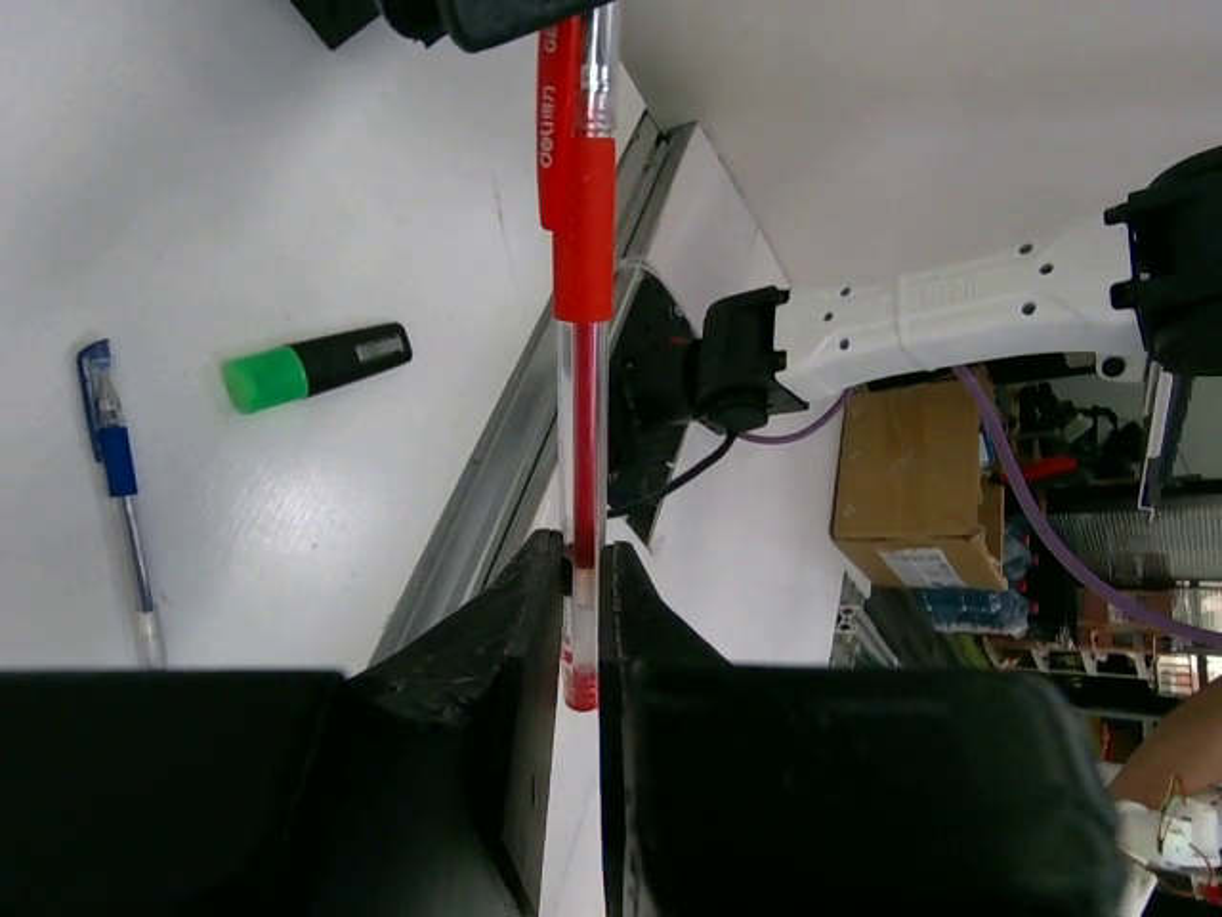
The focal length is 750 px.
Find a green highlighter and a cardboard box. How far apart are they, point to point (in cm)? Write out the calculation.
Green highlighter: pixel (298, 371), depth ~ 36.3 cm
Cardboard box: pixel (919, 520), depth ~ 83.3 cm
Offset across the image ~ 50.6 cm
Depth offset = 83.3 - 36.3 = 47.0 cm
Straight-line distance = sqrt(offset across the image**2 + depth offset**2) = sqrt(50.6**2 + 47.0**2) = 69.1 cm
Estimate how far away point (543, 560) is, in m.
0.124
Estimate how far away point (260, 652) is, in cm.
35.4
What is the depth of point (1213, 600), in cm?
350.4
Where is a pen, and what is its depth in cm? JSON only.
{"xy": [104, 411], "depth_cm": 30.4}
